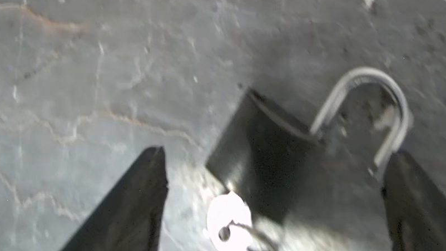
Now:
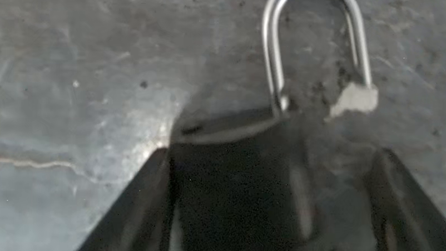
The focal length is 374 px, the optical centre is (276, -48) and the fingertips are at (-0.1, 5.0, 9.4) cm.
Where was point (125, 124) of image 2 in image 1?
[225, 113]
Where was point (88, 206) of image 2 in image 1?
[195, 167]
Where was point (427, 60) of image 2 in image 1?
out of view
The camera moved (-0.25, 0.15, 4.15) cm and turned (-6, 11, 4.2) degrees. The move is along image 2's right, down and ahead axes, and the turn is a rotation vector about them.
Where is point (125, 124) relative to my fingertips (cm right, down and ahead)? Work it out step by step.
In image 1: (225, 113)
Lens distortion: small, but non-square pixels can throw off triangulation
Estimated depth ≈ 9.8 cm
Right of the camera ≈ -3.9 cm
Down from the camera ≈ 4.2 cm
Offset = (right, down, depth) - fingertips = (-3.9, 4.2, 9.8) - (-0.1, 5.0, 9.4) = (-3.8, -0.8, 0.4) cm
Between the fingers? maybe
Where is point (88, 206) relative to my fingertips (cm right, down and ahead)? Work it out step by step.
In image 1: (195, 167)
Lens distortion: small
With the camera's turn undone = (195, 167) rotated by (6, -11, -4.2) degrees = (138, 136)
Parallax in y = 136 - 206 = -70 px
Pixels from centre = 136 - (-48) = 184 px
Depth = (focal length * move down - pixels from centre * move ahead) / parallax = (374 * 0.15 - 184 * 4.15) / (-70) = (56.1 - 763.6) / (-70) = -707.5 / (-70) = 10.1 cm
Right of the camera ≈ -5.1 cm
Down from the camera ≈ 6.4 cm
Offset = (right, down, depth) - fingertips = (-5.1, 6.4, 10.1) - (-0.1, 5.0, 9.4) = (-5.0, 1.4, 0.7) cm
Between the fingers? maybe
